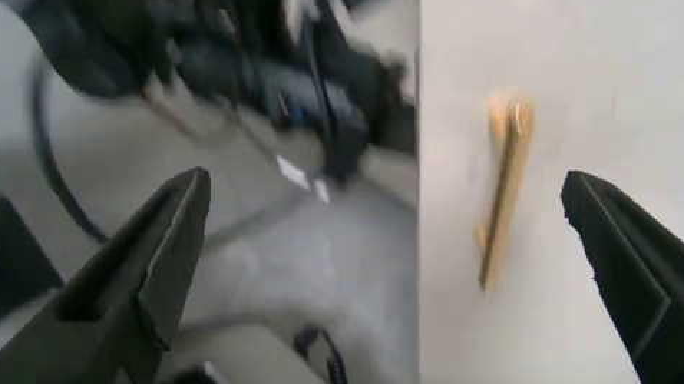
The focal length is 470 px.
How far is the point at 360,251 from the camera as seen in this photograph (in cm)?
98.5

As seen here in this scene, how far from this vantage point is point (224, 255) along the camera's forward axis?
1.034 meters

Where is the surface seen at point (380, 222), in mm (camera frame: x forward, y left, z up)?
(1017, -84, -66)

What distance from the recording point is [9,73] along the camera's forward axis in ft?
2.049

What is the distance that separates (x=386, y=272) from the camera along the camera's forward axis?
3.099 ft

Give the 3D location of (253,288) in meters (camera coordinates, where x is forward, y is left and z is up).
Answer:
(0.973, 0.182, -0.198)

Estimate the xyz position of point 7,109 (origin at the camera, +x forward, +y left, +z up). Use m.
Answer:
(0.643, 0.449, 0.111)

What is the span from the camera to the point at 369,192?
1.070 meters

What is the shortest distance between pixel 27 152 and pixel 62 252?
0.198 meters

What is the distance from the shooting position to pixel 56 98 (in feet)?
2.224

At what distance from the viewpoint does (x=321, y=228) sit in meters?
1.035

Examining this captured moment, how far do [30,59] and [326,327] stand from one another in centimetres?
63.5

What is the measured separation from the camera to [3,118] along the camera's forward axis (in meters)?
0.647

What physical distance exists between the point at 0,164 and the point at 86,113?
13.3 centimetres

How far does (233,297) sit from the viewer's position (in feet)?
3.182
